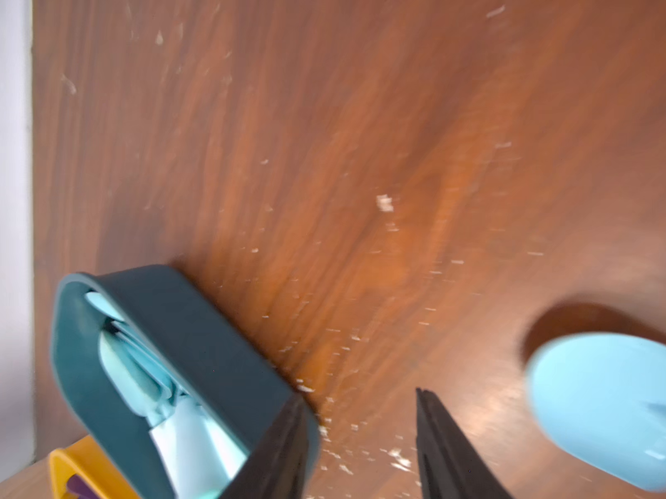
- lens-to-surface at (159, 286) distance (metres): 0.242
- farther item, the surface at (560, 282) vs the surface at (348, 169): surface at (348, 169)
- less depth (the surface at (71, 371) vs the surface at (411, 208)): surface at (411, 208)
- depth of the surface at (316, 255) (metres): 0.205
